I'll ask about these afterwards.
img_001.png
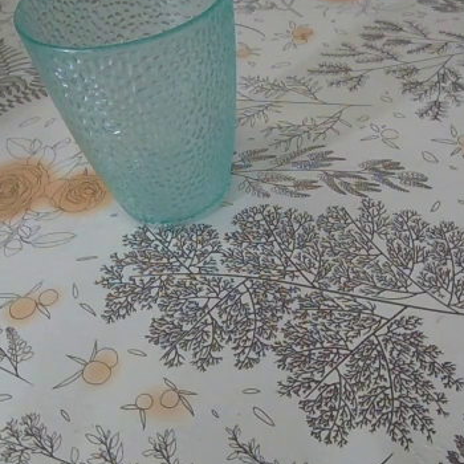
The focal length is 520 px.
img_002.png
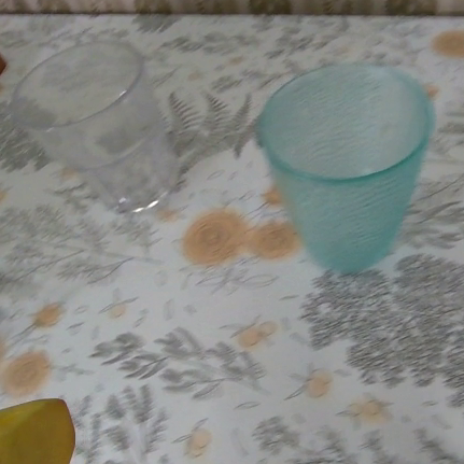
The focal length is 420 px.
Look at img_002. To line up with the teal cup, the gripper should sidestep right.
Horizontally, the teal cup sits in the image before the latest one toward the left.
